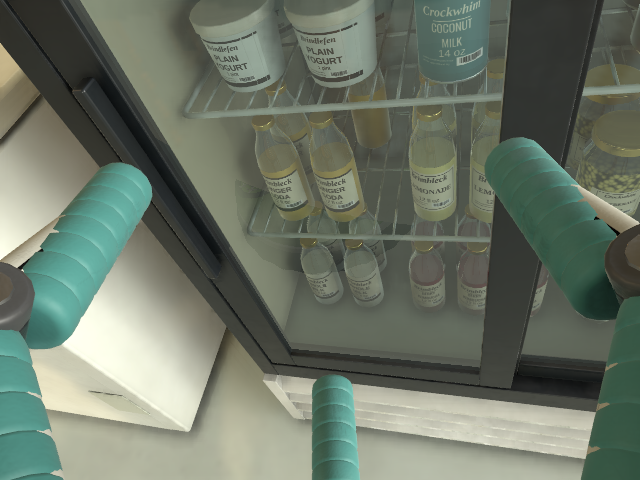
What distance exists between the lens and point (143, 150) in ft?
1.601

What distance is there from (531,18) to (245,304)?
550 millimetres

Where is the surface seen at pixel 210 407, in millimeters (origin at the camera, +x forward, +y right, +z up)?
(1230, -284, -434)

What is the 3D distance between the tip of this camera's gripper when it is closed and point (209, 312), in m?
1.174

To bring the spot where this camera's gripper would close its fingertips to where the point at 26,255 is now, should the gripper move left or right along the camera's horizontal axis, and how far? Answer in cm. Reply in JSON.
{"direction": "left", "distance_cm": 5.1}

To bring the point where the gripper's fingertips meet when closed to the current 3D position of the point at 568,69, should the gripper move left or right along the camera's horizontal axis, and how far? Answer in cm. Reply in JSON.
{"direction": "right", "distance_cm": 17.2}

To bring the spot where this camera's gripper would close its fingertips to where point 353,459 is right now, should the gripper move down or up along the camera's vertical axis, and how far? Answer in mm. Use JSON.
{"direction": "down", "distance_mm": 56}

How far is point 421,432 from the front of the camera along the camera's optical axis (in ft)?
3.395

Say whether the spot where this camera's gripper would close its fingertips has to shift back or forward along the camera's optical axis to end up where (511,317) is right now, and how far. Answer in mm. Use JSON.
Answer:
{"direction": "forward", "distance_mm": 477}

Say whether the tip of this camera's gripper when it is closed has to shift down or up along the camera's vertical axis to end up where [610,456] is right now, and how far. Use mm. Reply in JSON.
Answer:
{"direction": "down", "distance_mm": 18}

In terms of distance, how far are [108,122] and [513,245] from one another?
0.416m

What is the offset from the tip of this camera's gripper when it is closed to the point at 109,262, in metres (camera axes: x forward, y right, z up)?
(-0.036, -0.042, 0.003)

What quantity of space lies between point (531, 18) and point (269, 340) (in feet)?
2.133

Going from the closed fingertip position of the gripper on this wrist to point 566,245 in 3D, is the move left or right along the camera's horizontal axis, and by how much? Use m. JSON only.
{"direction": "right", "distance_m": 0.041}

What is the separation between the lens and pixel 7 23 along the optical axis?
39.3 centimetres

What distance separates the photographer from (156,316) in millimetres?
1038

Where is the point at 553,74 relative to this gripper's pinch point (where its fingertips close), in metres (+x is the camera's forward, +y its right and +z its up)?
(0.206, 0.164, 0.124)

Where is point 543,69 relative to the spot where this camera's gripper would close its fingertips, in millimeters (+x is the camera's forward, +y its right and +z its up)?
(204, 156, 127)

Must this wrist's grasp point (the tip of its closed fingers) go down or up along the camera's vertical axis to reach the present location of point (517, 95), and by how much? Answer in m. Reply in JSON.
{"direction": "up", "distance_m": 0.115}

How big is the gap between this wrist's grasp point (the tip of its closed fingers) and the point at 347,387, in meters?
0.050
